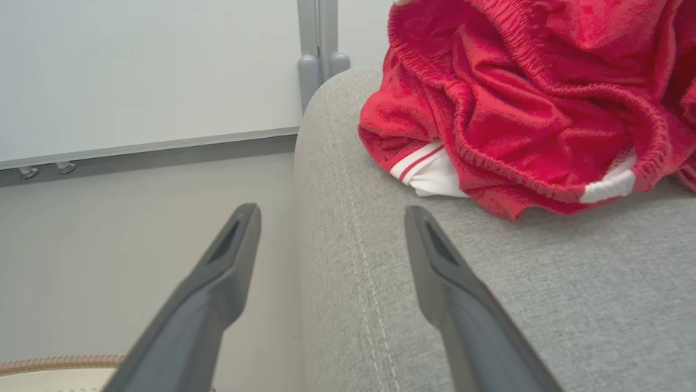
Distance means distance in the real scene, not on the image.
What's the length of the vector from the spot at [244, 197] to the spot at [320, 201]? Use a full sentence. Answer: The real-world distance between the spot at [244, 197] and the spot at [320, 201] is approximately 49.1 cm.
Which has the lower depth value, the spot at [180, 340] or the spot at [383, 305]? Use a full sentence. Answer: Checking the spot at [180, 340] against the spot at [383, 305], the one with less depth is the spot at [180, 340].
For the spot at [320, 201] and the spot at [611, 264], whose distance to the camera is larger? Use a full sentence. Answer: Out of the spot at [320, 201] and the spot at [611, 264], the one further from the camera is the spot at [320, 201].
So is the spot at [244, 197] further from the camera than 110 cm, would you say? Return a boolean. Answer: false
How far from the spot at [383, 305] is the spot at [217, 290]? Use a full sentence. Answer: The direct distance between the spot at [217, 290] and the spot at [383, 305] works out to 14.0 cm.
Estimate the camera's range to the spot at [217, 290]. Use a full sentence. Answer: The z-distance from the camera to the spot at [217, 290] is 7.9 cm.
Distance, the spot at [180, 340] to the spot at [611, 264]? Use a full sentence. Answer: The straight-line distance between the spot at [180, 340] and the spot at [611, 264] is 20.6 cm.
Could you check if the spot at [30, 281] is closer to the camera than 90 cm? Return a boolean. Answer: true
